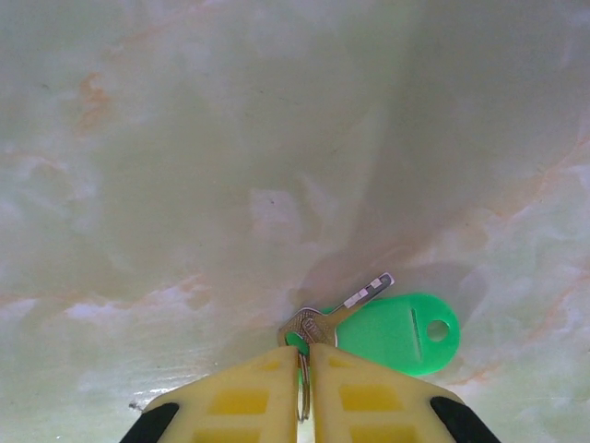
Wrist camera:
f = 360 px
<question>does the camera sit more than 20 centimetres from pixel (x=243, y=86)
Write 1 for yes and 0 for no.</question>
<answer>0</answer>
<question>Of pixel (x=53, y=37) and pixel (x=177, y=406), which one is farther from the camera?</question>
<answer>Pixel (x=53, y=37).</answer>
<question>Camera distance of pixel (x=408, y=339)? Round it. Write numbers in words.</question>
<answer>Ten centimetres.</answer>
<question>If I'm looking through this camera, how far away is pixel (x=513, y=107)? Round it. Write numbers in words.</question>
<answer>Nine centimetres.</answer>
<question>Please tell me the depth of pixel (x=454, y=378) as seen from the camera. Round it. Write numbers in words.</question>
<answer>Ten centimetres.</answer>
<question>How far away from the viewer does pixel (x=253, y=342) sit? Round it. Write numbers in words.</question>
<answer>Ten centimetres.</answer>
